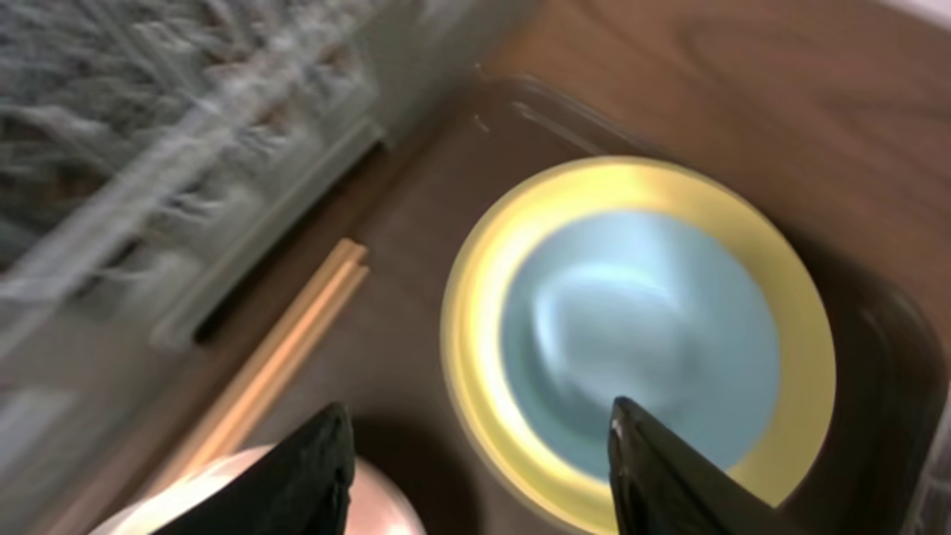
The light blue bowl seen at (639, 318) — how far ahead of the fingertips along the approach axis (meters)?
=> 0.15 m
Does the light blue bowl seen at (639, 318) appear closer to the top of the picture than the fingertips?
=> yes
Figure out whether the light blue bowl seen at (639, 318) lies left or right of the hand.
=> right
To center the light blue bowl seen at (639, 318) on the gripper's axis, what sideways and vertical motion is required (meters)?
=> right by 0.09 m, then down by 0.06 m
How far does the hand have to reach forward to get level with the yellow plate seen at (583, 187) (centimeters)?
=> 19 cm
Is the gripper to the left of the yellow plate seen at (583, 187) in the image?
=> yes
